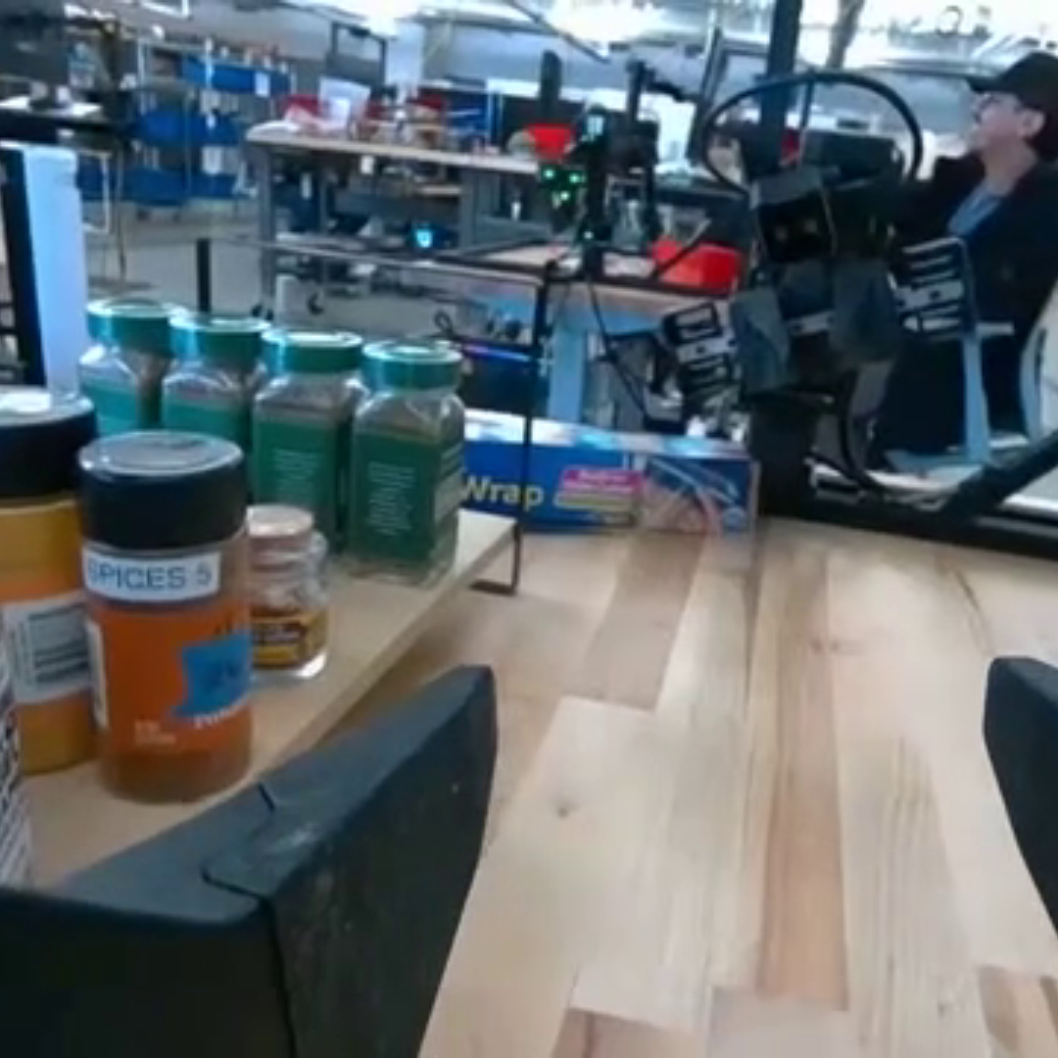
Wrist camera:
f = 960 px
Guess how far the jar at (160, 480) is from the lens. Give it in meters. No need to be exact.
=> 0.26
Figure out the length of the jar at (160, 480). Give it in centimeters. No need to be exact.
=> 11
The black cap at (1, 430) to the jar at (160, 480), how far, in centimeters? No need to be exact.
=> 5
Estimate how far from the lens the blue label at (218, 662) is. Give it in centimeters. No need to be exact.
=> 28
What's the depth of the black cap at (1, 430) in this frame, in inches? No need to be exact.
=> 10
